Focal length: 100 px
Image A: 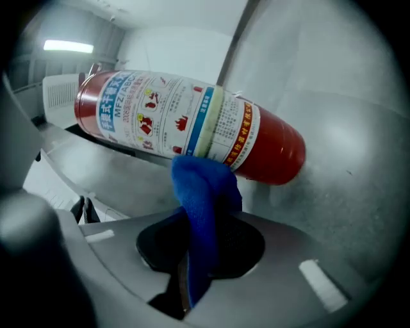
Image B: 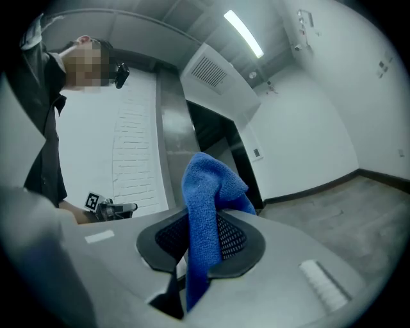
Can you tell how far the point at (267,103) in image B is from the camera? 2101mm.
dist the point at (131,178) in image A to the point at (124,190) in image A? 94mm.
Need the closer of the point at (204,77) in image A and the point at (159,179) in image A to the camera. The point at (159,179) in image A.
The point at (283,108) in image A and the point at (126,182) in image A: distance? 728mm.
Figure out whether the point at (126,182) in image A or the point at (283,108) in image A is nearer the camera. The point at (283,108) in image A.
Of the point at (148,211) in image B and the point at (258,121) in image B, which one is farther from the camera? The point at (258,121) in image B.
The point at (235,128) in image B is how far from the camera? 2671mm.
